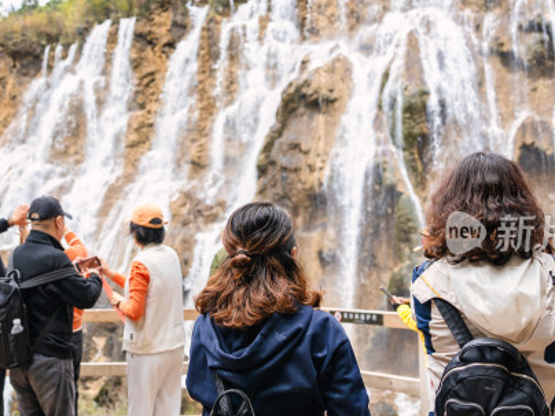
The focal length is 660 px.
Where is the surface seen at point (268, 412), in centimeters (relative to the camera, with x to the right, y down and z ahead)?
(-3, 61, 194)

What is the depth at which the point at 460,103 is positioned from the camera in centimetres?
1423

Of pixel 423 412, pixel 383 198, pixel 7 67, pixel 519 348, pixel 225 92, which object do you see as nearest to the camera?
pixel 519 348

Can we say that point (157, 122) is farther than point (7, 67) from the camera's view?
No

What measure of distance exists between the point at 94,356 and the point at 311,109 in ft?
23.6

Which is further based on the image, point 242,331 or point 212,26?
point 212,26

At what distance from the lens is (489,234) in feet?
6.23

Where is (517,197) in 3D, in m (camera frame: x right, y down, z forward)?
(0.67, -0.03, 1.95)

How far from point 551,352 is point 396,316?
10.3 feet

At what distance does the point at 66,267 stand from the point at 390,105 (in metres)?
11.7

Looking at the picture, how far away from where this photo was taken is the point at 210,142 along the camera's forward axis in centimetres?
1786

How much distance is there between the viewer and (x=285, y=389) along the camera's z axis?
190cm

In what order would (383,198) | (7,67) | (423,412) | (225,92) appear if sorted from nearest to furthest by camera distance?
(423,412) < (383,198) < (225,92) < (7,67)

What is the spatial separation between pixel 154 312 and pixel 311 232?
10126mm

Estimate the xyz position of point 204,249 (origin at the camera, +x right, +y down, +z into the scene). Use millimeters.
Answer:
(-1654, 921, 14547)

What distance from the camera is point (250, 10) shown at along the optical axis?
19.2 m

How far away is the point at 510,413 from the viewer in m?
1.73

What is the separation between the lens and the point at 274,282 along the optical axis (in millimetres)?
2043

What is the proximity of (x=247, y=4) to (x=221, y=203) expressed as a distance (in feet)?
22.0

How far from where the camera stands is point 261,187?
48.6ft

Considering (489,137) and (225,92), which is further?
(225,92)

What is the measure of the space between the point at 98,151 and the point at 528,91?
11928mm

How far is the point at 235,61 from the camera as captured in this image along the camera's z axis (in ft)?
61.2
